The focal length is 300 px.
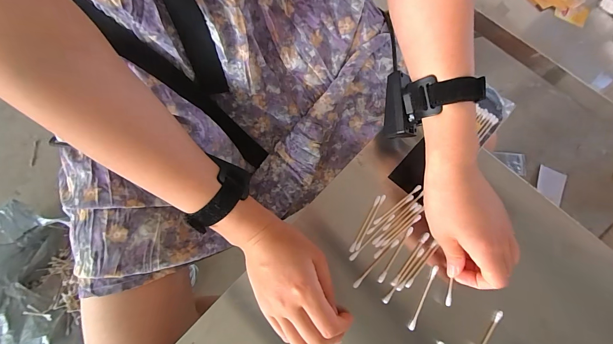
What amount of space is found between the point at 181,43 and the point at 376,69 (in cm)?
23.2

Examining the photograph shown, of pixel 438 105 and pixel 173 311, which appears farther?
pixel 173 311

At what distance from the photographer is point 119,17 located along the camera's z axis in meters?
0.288

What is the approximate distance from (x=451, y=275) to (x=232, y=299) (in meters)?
0.236

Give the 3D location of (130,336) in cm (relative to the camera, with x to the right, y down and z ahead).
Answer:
(-17.9, 16.8, 30.0)

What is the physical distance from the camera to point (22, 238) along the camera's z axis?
71.9 cm

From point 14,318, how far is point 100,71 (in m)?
0.789

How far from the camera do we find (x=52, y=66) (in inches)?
6.91

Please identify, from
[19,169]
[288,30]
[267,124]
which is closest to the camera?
[288,30]

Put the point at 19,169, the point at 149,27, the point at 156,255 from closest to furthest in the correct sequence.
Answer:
1. the point at 149,27
2. the point at 156,255
3. the point at 19,169

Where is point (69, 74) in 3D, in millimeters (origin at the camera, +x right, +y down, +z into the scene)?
(-148, -61, 184)

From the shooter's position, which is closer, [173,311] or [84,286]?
[84,286]

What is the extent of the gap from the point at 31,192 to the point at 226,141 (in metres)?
0.856

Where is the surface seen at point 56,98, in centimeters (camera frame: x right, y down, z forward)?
(-15.4, -4.5, 18.2)

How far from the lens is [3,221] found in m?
0.710

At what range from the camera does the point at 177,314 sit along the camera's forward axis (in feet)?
1.152

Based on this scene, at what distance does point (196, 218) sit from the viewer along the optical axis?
268 millimetres

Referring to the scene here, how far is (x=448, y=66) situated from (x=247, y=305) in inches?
12.45

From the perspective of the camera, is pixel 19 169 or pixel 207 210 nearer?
pixel 207 210

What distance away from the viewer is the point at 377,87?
391mm

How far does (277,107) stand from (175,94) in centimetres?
13.1

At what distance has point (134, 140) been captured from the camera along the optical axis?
0.211 m

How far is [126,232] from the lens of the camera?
30.8 centimetres
